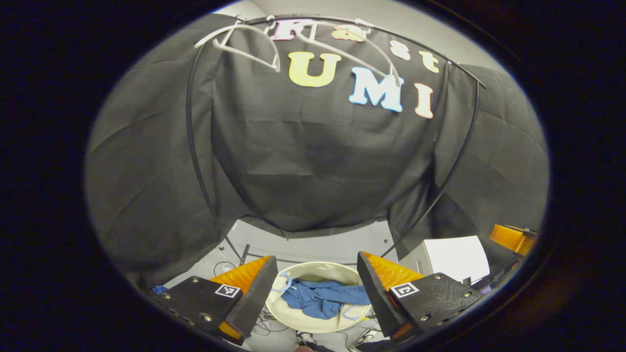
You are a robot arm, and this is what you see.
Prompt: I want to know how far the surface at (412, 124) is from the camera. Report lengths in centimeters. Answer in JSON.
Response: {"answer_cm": 91.4}

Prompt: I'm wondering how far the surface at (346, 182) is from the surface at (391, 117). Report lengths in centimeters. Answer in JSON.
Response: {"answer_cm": 64.5}

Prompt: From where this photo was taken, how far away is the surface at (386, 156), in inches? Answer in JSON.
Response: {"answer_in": 41.5}

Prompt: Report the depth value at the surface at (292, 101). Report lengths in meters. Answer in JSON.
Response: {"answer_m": 0.874}

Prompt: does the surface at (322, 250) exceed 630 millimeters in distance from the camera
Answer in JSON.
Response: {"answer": true}

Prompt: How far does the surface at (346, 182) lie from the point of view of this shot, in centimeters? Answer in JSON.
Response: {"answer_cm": 116.3}

